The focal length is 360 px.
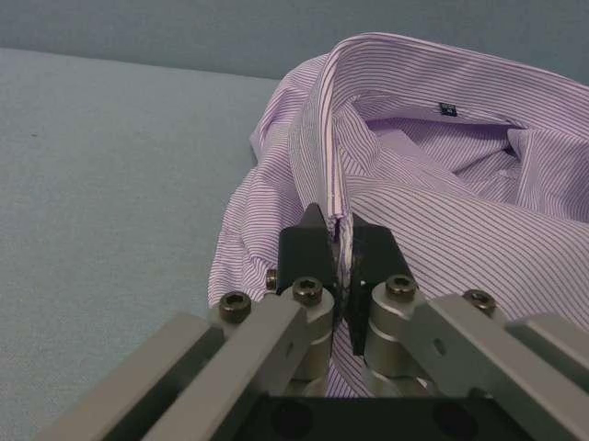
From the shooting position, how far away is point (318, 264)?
143mm

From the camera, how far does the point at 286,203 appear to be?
202 mm

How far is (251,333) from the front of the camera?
96mm

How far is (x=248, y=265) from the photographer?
0.18 meters

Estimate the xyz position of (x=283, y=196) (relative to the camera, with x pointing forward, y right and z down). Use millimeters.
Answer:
(204, -7, -14)

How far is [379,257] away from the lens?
0.15 metres

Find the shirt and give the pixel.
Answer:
(433, 175)

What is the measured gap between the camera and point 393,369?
5.23 inches

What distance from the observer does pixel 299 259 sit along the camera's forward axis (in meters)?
0.14

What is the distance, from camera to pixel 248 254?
7.35 inches
